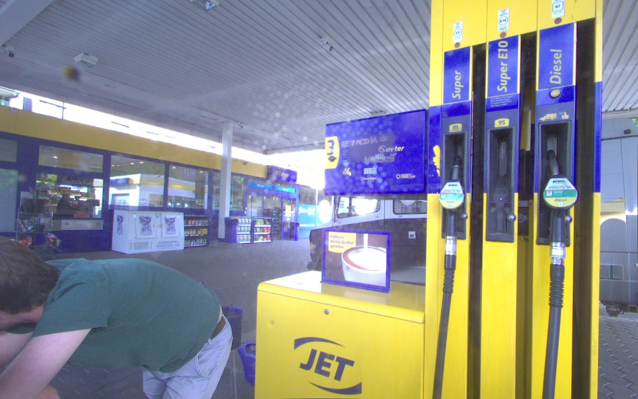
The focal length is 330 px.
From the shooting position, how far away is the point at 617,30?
3.40 feet

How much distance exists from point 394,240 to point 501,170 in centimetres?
439

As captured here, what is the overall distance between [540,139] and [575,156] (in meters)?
0.23

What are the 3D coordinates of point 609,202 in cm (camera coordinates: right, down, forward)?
(94, -1, 105)

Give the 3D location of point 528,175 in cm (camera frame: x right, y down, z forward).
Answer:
(80, -11, 125)

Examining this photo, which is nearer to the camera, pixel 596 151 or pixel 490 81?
pixel 596 151

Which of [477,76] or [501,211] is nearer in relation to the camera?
[501,211]

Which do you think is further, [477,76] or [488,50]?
[477,76]

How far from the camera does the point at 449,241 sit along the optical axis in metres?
5.01

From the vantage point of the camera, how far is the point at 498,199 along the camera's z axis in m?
1.19

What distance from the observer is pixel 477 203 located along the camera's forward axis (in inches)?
42.9

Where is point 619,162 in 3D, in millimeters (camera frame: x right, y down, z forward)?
(1007, -140, 1095)

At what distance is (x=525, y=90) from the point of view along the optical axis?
4.01ft

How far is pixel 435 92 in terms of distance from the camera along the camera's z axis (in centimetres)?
118

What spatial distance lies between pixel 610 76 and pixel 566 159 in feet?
1.08

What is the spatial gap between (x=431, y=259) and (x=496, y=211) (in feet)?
13.7

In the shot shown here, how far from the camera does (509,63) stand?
42.1 inches

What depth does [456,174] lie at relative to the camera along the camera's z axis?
1.26 metres

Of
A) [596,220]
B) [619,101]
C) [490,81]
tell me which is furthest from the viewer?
[490,81]

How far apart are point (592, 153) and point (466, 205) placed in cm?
49

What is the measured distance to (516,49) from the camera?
1.07 m

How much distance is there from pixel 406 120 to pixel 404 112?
0.03m

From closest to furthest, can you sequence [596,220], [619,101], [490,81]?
[596,220], [619,101], [490,81]
